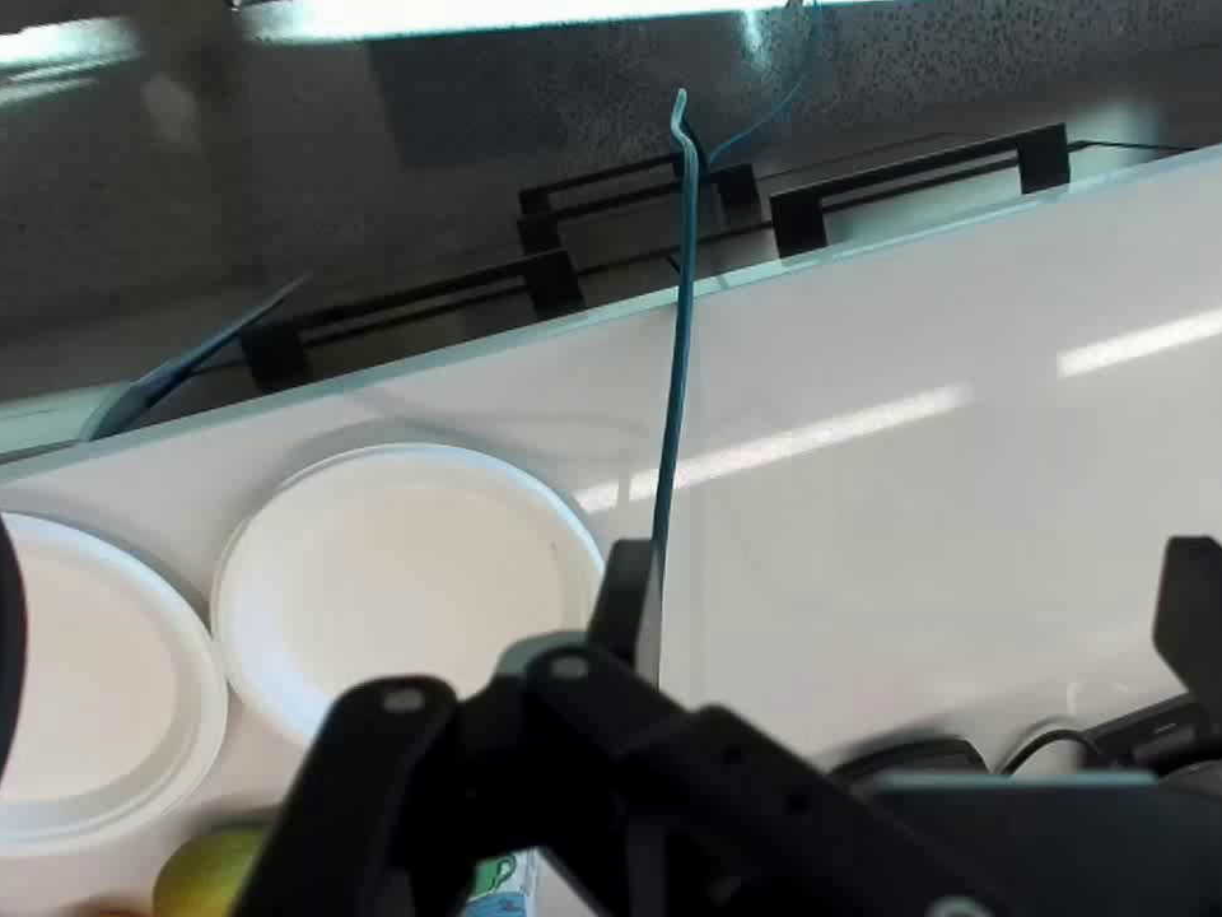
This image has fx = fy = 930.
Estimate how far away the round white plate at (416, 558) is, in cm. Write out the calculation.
True size ≈ 22.3 cm
Opposite edges: (213, 631), (580, 522)
Size in the image = sqrt((580 - 213)^2 + (631 - 522)^2) = 383 px
Distance = focal length * true size / size in the image = 930 * 22.3 / 383 = 54.1 cm
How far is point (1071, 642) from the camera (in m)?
0.678
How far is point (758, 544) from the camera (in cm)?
59.9
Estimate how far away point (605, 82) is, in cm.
138.7
